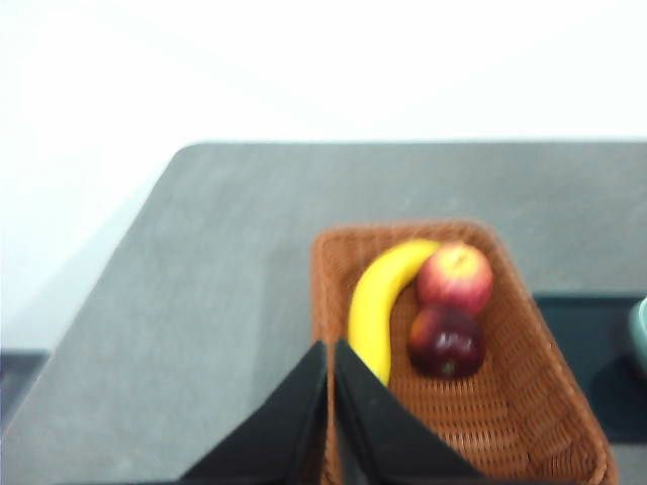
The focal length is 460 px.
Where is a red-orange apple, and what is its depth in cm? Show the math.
Location: (455, 278)
Opposite edges: (419, 269), (493, 284)
Size in pixels = √((493 - 419)² + (284 - 269)²) = 76 px
Real size ≈ 6.8 cm
Distance from the camera = focal length · real size / size in pixels = 460 · 6.8 / 76 = 41.2 cm
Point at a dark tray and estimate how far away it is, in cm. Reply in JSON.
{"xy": [587, 325], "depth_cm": 46.1}
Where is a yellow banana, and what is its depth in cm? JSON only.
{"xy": [389, 273], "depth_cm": 45.5}
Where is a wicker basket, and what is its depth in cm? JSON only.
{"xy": [520, 419], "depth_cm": 37.5}
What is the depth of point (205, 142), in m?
0.788
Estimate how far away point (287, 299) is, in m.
0.503
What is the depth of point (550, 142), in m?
0.768
